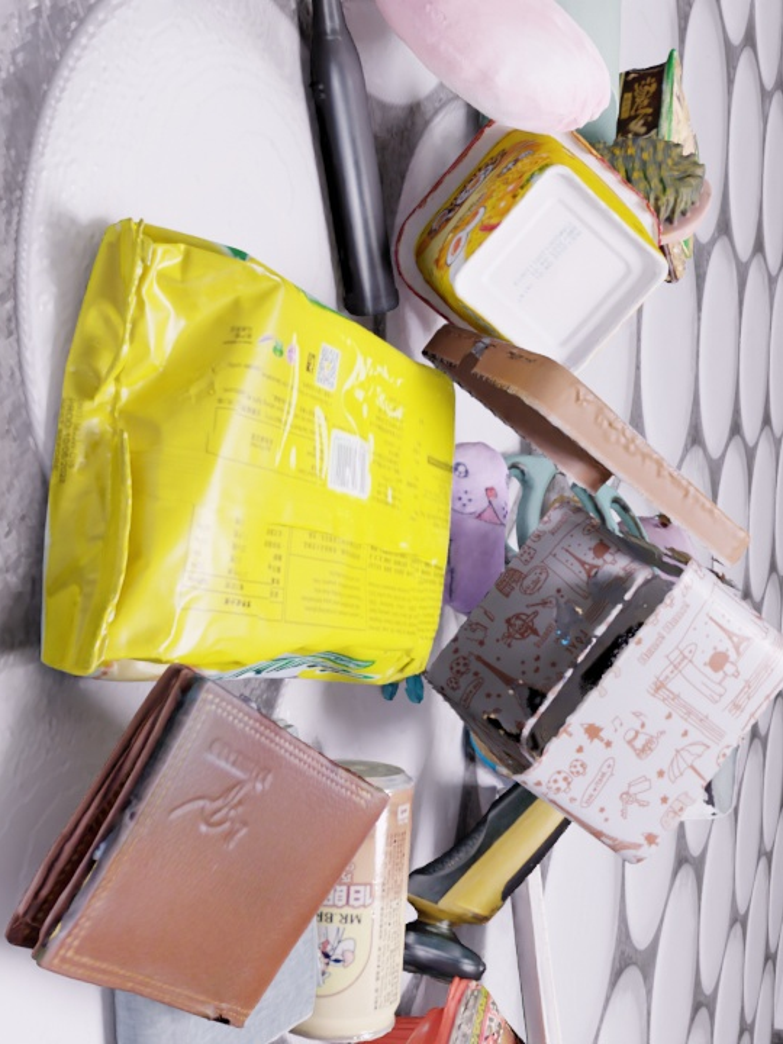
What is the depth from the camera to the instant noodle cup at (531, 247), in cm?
65.6
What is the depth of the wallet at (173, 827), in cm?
45.5
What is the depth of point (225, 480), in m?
0.495
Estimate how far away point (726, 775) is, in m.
0.952
